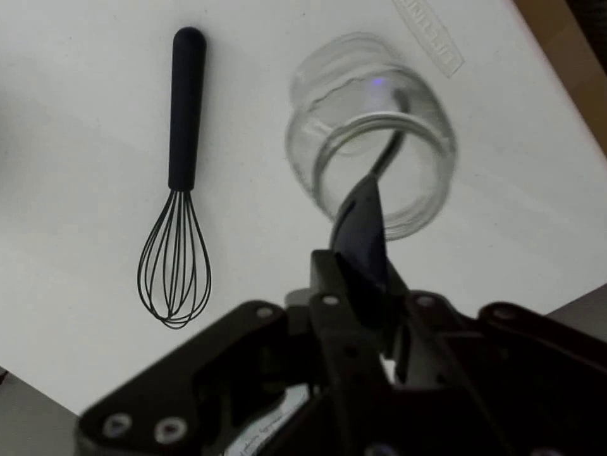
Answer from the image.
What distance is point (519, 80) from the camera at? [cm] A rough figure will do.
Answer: 36 cm, roughly.
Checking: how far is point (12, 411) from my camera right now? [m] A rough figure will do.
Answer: Roughly 0.89 m.
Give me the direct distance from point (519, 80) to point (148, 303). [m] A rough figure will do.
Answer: approx 0.39 m
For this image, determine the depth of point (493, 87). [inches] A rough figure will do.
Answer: It's about 14 in away.
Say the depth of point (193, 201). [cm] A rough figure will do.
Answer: The camera is 41 cm from point (193, 201).
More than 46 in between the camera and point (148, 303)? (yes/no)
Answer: no
